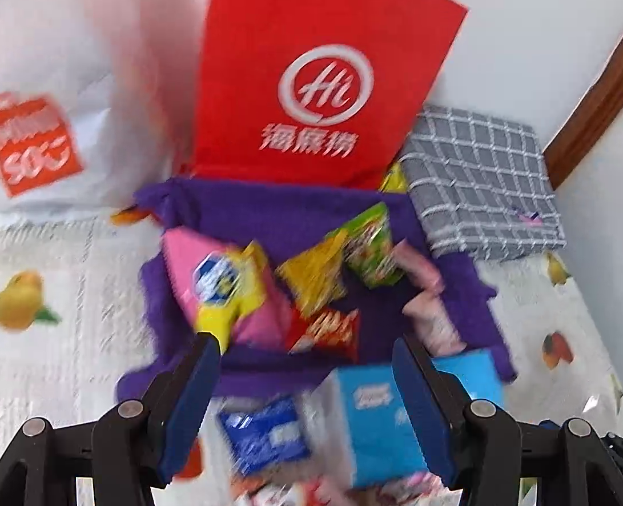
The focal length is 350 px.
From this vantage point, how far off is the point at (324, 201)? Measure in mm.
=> 388 mm
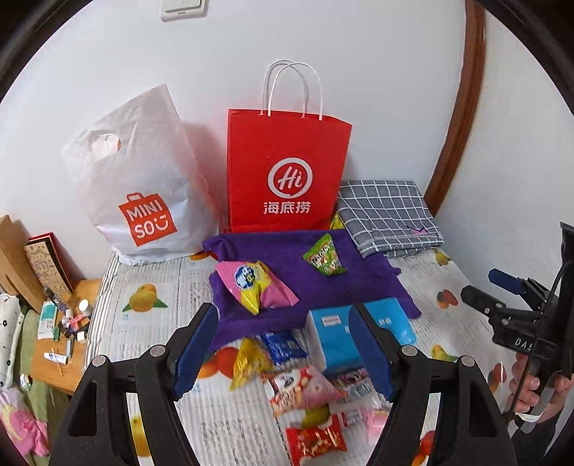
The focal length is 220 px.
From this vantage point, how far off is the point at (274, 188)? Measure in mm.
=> 401 mm
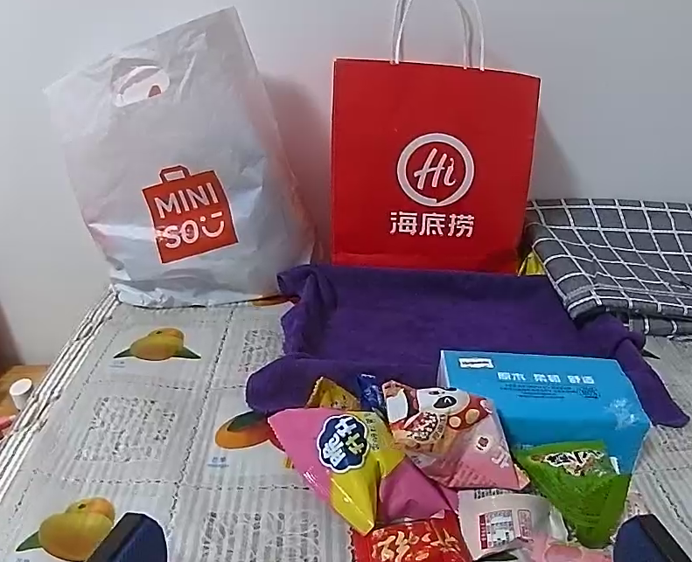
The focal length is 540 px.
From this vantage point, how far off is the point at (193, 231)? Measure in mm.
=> 564 mm
